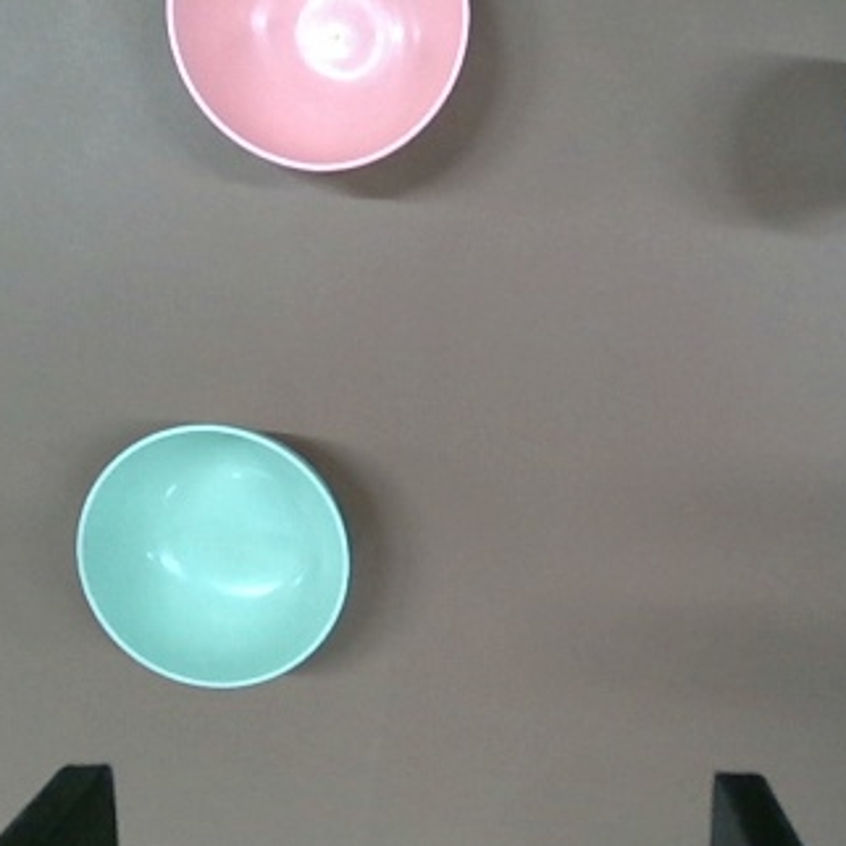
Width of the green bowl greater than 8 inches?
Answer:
nope
